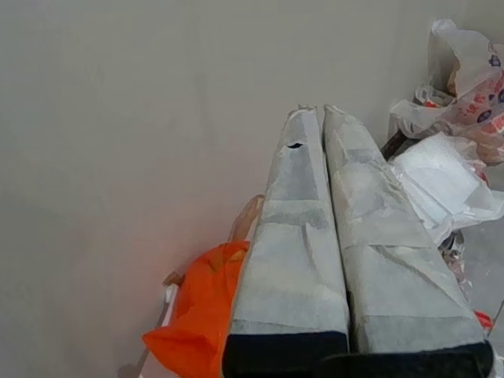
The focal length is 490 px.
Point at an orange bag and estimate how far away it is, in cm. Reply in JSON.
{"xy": [184, 344], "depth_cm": 52.6}
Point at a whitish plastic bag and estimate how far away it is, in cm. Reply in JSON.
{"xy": [438, 170], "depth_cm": 95.1}
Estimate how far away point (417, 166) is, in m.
0.959
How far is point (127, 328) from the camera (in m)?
0.618
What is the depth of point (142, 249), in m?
0.579
